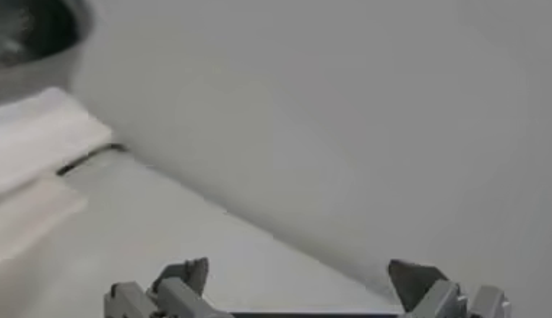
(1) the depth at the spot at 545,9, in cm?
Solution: Depth: 38.9 cm.
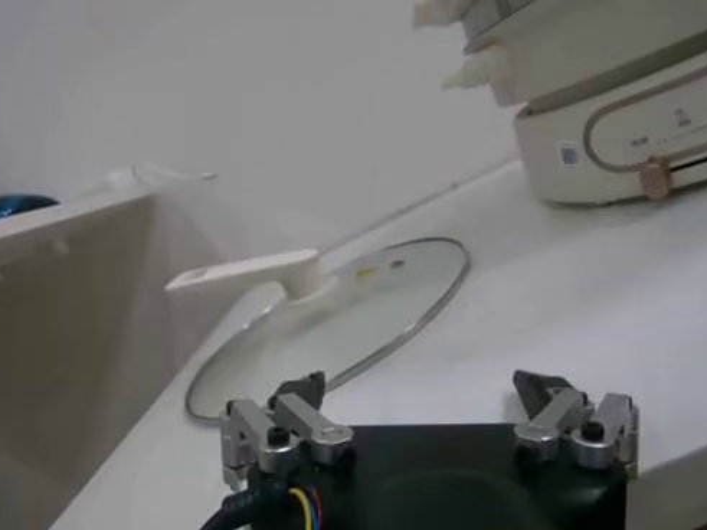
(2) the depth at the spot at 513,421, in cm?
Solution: Depth: 23.3 cm.
